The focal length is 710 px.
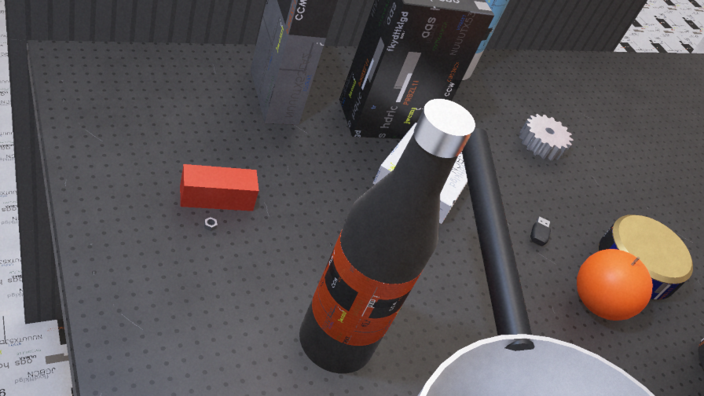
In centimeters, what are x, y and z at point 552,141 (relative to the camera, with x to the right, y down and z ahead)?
(22.3, -6.2, 78.5)

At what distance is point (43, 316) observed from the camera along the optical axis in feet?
4.635

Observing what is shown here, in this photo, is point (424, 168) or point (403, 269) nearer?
point (424, 168)

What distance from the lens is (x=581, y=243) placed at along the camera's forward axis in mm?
711

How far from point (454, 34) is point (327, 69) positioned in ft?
0.601

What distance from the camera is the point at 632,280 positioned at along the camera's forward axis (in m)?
0.610

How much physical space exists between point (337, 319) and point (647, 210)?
453 mm

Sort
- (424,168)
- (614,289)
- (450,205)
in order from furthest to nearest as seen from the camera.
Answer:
(450,205)
(614,289)
(424,168)

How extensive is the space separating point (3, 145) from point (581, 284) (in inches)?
59.28

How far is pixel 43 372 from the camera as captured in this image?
1.355 meters

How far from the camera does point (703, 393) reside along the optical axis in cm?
62.2

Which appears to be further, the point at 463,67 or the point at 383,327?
the point at 463,67

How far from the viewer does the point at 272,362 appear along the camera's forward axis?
519mm

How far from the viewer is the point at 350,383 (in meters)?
0.526

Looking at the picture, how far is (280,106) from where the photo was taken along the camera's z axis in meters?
0.684

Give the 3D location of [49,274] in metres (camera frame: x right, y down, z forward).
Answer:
(-0.565, 0.143, 1.324)

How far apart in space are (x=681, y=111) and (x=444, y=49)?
46.7 cm
